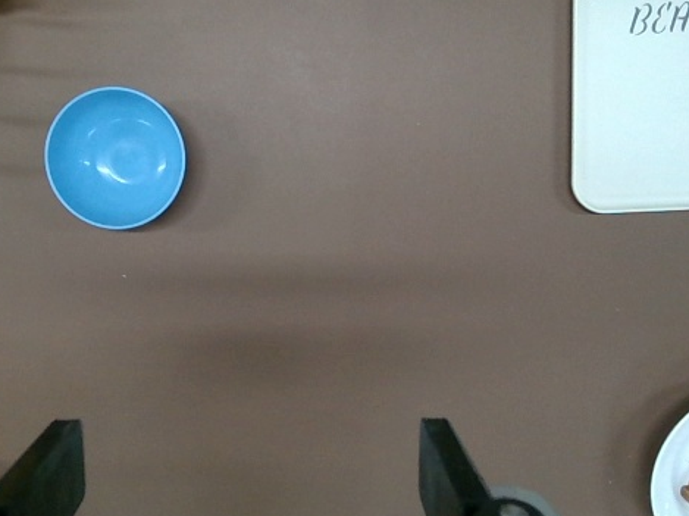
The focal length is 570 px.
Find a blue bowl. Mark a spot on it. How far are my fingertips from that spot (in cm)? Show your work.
Where the fingertips would meet: at (254, 430), depth: about 16.4 cm
Blue bowl: at (115, 156), depth: about 57.9 cm
Ahead = object depth - fingertip depth = 57.9 - 16.4 = 41.5 cm
Right of the fingertips: about -16.7 cm
Down from the fingertips: about -12.2 cm
Straight-line distance = sqrt(ahead^2 + right^2 + down^2) = sqrt(41.5^2 + (-16.7)^2 + (-12.2)^2) = 46.4 cm
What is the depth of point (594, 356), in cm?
60.3
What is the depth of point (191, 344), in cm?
60.9
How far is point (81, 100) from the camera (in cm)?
54.0
